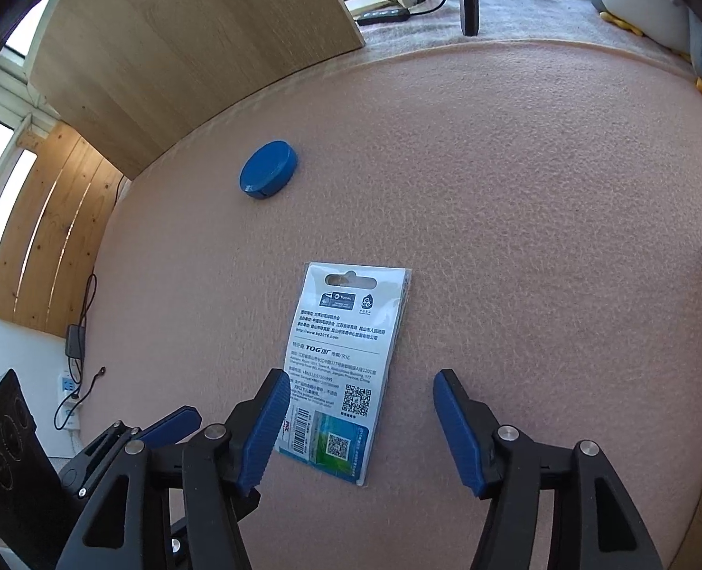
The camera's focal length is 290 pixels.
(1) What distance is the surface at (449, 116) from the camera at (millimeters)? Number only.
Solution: 158
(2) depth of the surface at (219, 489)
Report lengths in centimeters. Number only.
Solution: 5.2
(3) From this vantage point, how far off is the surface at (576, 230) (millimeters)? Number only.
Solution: 107
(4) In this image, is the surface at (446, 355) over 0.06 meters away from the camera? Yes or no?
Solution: yes
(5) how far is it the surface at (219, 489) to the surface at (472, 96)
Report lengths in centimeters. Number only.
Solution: 23.3
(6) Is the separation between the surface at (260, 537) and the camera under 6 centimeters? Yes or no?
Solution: no
